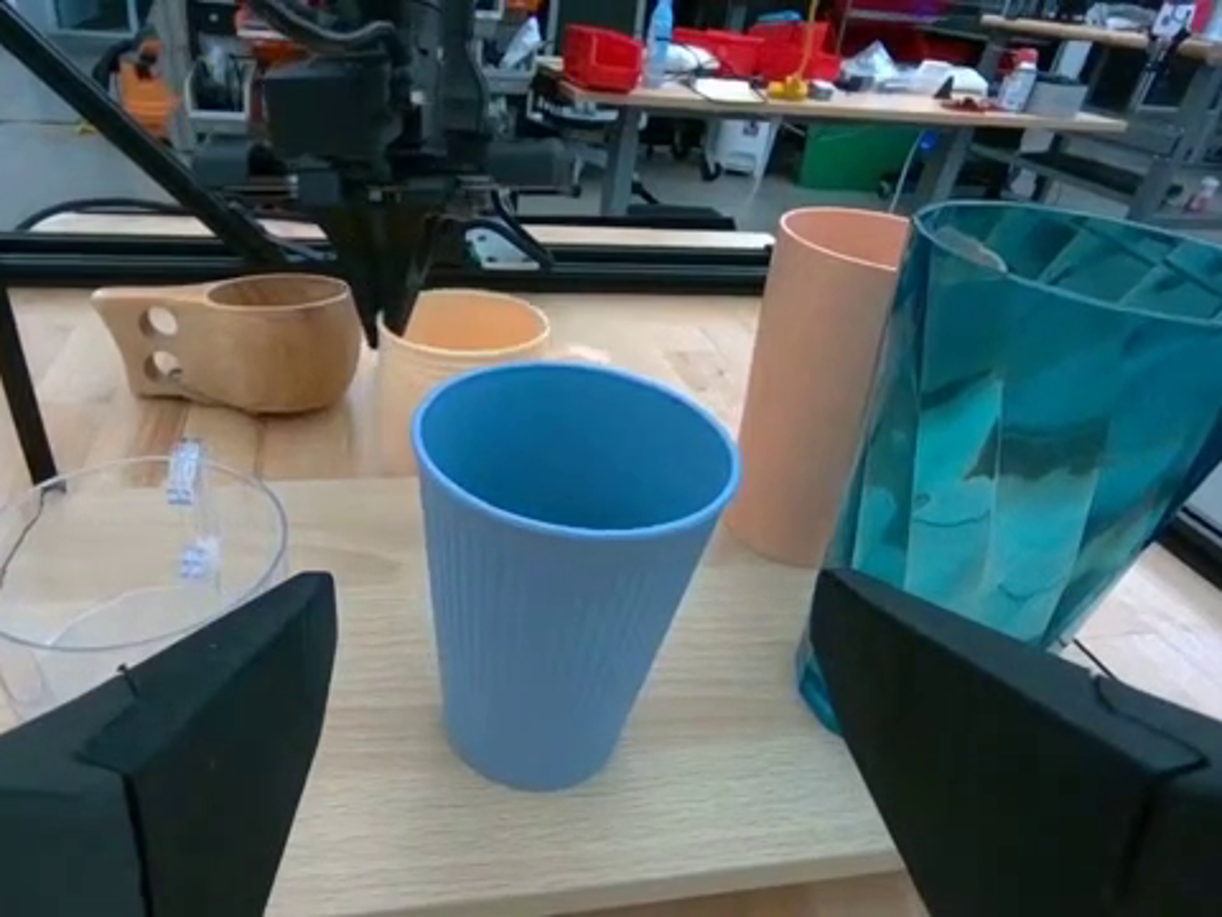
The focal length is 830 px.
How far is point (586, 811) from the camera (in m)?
0.238
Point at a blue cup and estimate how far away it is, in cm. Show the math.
Location: (576, 462)
Edges: (446, 730), (613, 369)
Size in the image = sqrt((613 - 446)^2 + (730 - 369)^2) = 398 px
Real size ≈ 11.8 cm
Distance from the camera = focal length * real size / size in the image = 830 * 11.8 / 398 = 24.6 cm
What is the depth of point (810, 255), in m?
0.288
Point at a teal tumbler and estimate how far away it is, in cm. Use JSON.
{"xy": [1090, 355], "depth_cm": 17.3}
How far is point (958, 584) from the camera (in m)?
0.219
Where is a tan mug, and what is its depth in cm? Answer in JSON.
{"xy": [248, 342], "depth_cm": 45.9}
